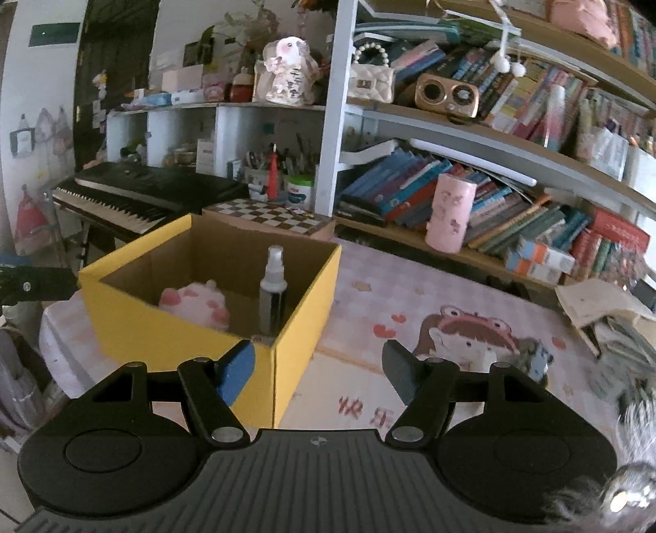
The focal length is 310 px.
Looking through the camera, point x=271, y=315 is about 38cm away.
Point x=158, y=495 has a depth from the camera of 4cm.
For point x=489, y=43 versus point x=103, y=181, the deeper object is point x=103, y=181.
